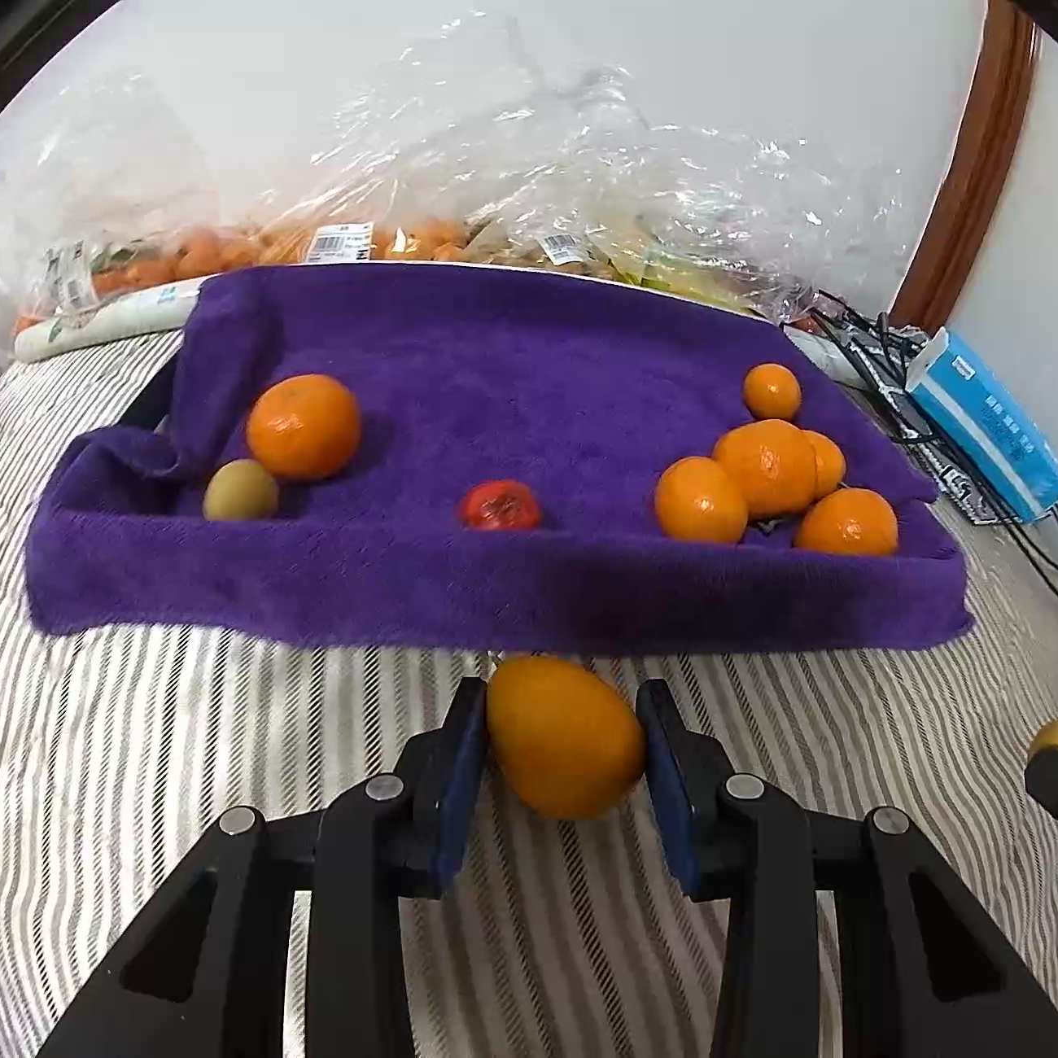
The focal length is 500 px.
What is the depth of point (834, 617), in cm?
15.4
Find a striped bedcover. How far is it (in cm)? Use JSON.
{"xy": [600, 946], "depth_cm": 9.4}
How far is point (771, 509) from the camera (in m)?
0.17
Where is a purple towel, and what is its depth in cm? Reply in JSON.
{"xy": [572, 387], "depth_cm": 23.2}
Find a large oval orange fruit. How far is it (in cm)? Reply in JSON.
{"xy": [306, 427], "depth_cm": 14.5}
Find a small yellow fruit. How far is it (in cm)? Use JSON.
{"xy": [563, 736], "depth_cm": 9.8}
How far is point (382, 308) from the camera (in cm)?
23.5
